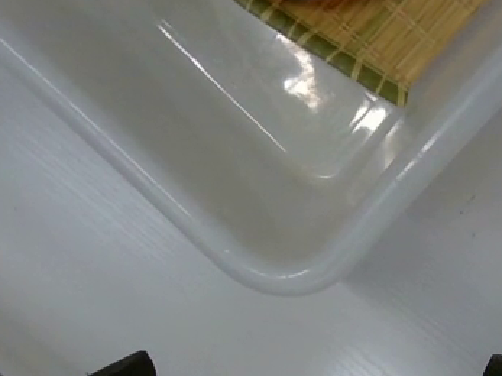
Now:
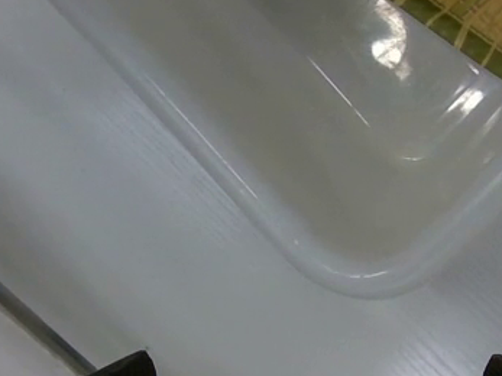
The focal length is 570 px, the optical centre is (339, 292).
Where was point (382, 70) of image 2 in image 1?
[292, 100]
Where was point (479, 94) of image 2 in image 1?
[376, 118]
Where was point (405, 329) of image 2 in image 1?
[332, 330]
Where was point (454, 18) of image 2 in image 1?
[349, 54]
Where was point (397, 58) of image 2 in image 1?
[304, 90]
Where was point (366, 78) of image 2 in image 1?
[279, 109]
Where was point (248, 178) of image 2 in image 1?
[180, 198]
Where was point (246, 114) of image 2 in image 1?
[174, 144]
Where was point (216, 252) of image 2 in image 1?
[151, 275]
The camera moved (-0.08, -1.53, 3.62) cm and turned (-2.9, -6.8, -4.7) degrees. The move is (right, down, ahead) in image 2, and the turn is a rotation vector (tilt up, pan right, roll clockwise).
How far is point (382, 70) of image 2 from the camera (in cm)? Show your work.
Match in image 1: (292, 100)
Lens distortion: small
Without the rotation = (292, 100) rotated by (2.9, 6.8, 4.7) degrees = (377, 67)
Shift in x = 377 - 382 = -5 px, too small to triangulate
Depth ≈ 31.6 cm
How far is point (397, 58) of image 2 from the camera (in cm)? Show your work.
Match in image 1: (304, 90)
Lens distortion: small
Without the rotation = (304, 90) rotated by (2.9, 6.8, 4.7) degrees = (390, 57)
Shift in x = 390 - 397 = -7 px, too small to triangulate
Depth ≈ 31.2 cm
